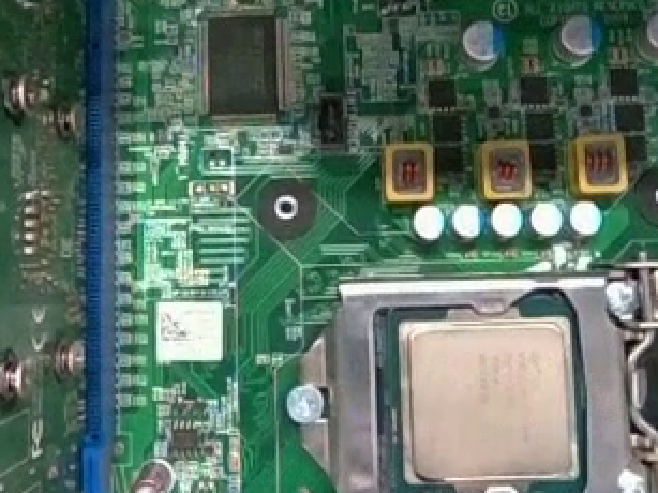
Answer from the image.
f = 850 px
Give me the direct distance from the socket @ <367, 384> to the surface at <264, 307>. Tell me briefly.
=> Around 2.5cm.
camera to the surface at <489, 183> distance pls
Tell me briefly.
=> It's 16.2cm away.
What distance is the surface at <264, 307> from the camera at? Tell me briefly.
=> Roughly 17.0cm.
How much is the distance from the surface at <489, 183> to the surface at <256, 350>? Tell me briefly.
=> It's about 5.6cm.
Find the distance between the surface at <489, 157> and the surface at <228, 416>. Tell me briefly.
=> Somewhere around 7.2cm.
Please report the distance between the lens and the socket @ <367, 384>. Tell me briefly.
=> Roughly 16.6cm.
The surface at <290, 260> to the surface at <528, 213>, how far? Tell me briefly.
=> Somewhere around 4.7cm.
